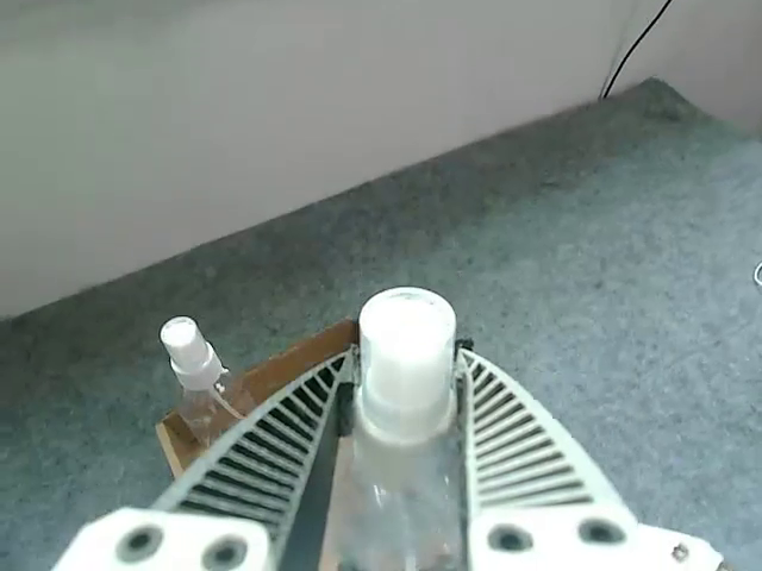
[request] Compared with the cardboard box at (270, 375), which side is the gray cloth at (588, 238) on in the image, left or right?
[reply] right
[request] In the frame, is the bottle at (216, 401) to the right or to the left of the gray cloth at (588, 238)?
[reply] left
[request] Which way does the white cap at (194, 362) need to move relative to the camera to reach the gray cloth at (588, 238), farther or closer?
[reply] farther
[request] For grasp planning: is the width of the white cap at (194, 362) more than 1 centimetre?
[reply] yep
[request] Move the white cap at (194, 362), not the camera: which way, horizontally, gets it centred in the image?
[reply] right
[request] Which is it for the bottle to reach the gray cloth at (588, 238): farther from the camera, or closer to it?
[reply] farther
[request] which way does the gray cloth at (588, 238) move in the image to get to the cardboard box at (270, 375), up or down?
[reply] down
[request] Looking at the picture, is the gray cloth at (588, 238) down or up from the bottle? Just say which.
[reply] up
